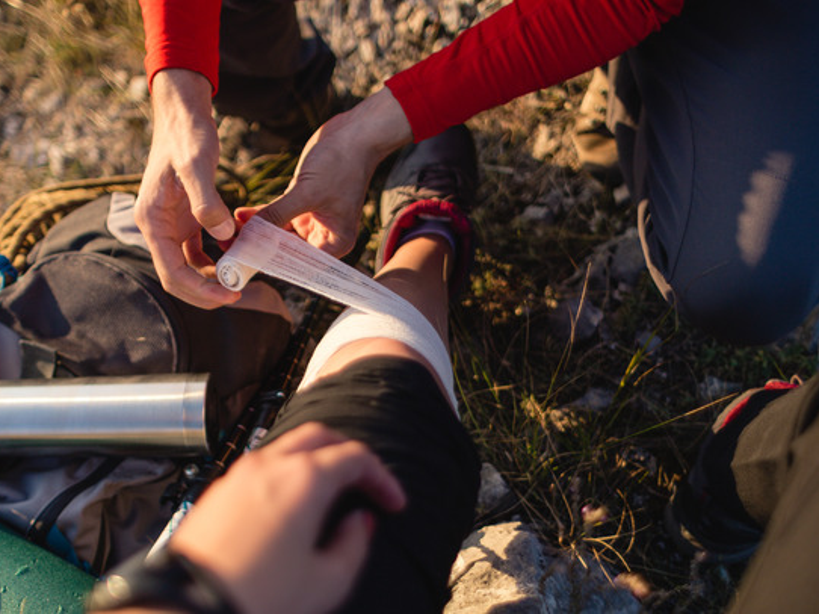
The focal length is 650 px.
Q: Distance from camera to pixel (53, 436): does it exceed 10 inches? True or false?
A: true
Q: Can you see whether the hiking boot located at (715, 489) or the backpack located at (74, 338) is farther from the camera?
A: backpack
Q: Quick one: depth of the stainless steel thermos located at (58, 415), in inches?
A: 22
